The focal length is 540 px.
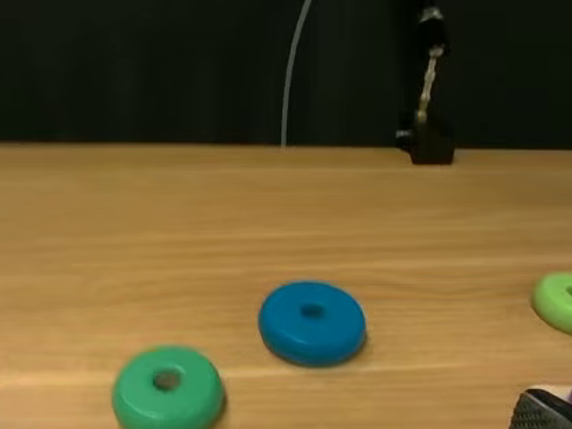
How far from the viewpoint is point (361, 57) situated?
67.3cm

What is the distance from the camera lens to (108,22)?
1.986 ft

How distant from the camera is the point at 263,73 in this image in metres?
0.66

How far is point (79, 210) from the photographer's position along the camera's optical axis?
0.46 meters

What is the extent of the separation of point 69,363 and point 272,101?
17.83 inches

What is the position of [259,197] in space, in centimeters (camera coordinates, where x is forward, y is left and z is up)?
(51.2, 2.5, 1.5)

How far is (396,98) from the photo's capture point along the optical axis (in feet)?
2.31

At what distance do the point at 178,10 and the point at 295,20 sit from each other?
0.14 meters

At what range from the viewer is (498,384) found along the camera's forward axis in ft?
1.06

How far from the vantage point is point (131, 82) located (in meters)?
0.64

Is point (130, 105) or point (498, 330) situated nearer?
point (498, 330)

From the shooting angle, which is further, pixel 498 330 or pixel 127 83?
pixel 127 83

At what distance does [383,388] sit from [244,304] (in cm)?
11.0

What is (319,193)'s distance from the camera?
52.7 centimetres

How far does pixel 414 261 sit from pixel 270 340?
0.16 metres

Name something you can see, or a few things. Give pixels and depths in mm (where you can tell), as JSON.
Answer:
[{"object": "black cloth", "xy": [77, 35], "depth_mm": 605}, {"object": "grey cable", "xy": [297, 36]}]

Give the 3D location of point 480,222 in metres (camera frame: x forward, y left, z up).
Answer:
(0.501, -0.175, -0.008)

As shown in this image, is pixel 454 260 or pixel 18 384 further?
pixel 454 260
